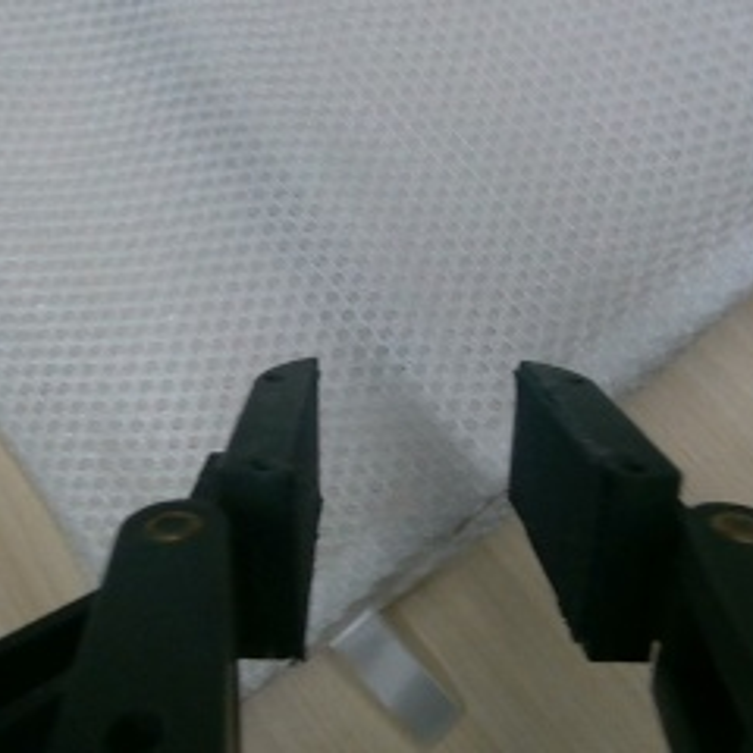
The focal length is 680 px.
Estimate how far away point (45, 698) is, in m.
0.060
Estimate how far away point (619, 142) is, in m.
0.149
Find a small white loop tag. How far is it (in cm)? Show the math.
Pixel: (400, 682)
Edges: (378, 696), (416, 663)
Apparent size = √((416 - 378)² + (696 - 663)²) = 50 px
Actual size ≈ 1.0 cm
Distance = focal length × actual size / apparent size = 680 × 1.0 / 50 = 13.6 cm
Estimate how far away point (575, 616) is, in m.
0.078
